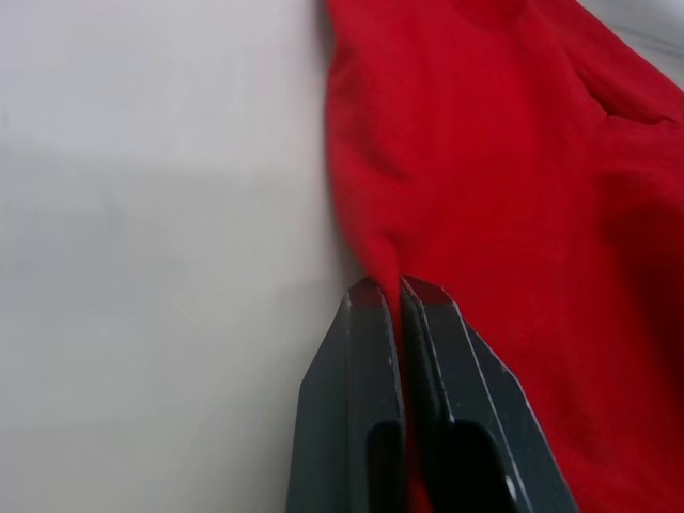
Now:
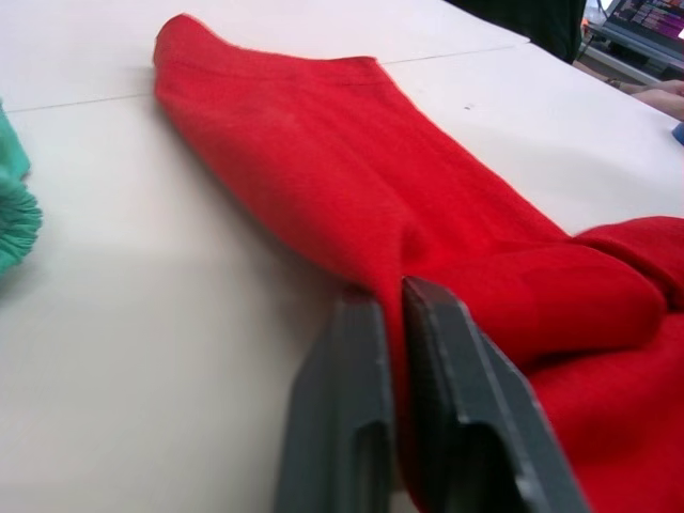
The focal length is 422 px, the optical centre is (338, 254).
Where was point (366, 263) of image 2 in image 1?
moved
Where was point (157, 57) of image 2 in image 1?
out of view
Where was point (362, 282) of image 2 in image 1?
on the gripper
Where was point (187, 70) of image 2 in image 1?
out of view
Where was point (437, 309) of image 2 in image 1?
on the gripper
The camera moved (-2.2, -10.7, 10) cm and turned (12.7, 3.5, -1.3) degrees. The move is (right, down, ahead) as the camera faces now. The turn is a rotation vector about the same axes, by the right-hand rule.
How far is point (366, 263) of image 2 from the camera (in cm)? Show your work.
In image 1: it moved, so can't triangulate
Estimated depth ≈ 8.8 cm
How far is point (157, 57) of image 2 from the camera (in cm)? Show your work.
In image 1: out of view, so can't triangulate
Estimated depth ≈ 18.2 cm
